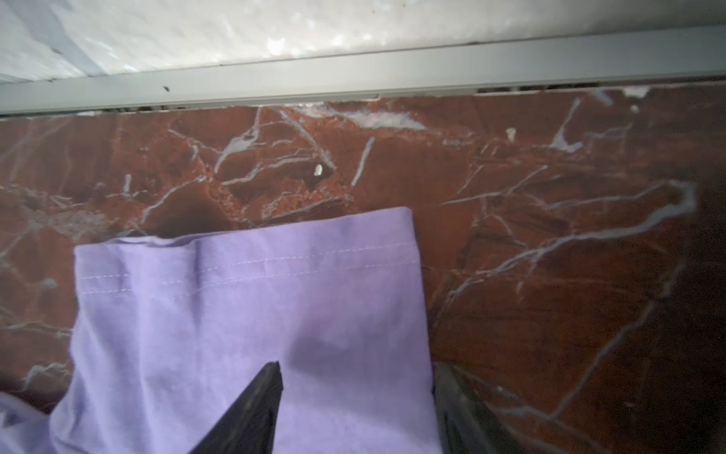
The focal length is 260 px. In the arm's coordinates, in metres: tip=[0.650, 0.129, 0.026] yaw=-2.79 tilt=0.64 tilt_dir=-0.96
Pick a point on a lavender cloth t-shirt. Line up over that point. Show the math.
Lavender cloth t-shirt: at (306, 295)
Going straight down, the gripper lands at: (353, 369)
Error right in the picture ≈ -0.019 m
Error up in the picture ≈ 0.025 m
Picture right, in the arm's axes = (cos(yaw), sin(yaw)) = (cos(-2.79), sin(-2.79)) = (-0.939, -0.344)
Picture up, in the arm's axes = (-sin(yaw), cos(yaw)) = (0.344, -0.939)
Move = error right × picture right + error up × picture up = -0.019 × (-0.939, -0.344) + 0.025 × (0.344, -0.939) = (0.026, -0.017) m
Target = tip + move = (0.650, 0.129) + (0.026, -0.017) = (0.676, 0.112) m
Distance to move = √(0.026² + (-0.017)²) = 0.031 m
Lined up to begin with (within 0.02 m)? 0.031 ≥ 0.02, so no
